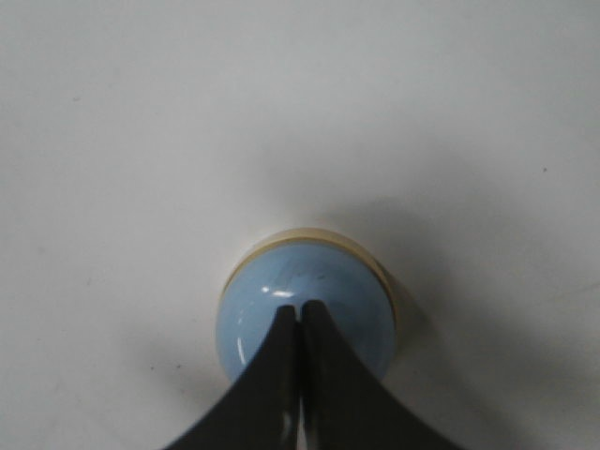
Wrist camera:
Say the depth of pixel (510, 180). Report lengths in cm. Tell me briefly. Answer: Pixel (510, 180) appears at a camera distance of 16.3 centimeters.
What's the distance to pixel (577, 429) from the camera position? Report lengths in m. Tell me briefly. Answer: Pixel (577, 429) lies at roughly 0.170 meters from the camera.
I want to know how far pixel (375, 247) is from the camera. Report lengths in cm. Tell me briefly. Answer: Looking through the camera, pixel (375, 247) is about 16.8 centimeters away.
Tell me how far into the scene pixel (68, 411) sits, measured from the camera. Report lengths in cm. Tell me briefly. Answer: The camera is separated from pixel (68, 411) by 18.0 centimeters.
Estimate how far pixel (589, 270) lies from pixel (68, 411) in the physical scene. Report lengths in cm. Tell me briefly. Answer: The vector from pixel (68, 411) to pixel (589, 270) has a length of 20.0 centimeters.
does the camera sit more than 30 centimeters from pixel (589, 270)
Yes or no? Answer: no
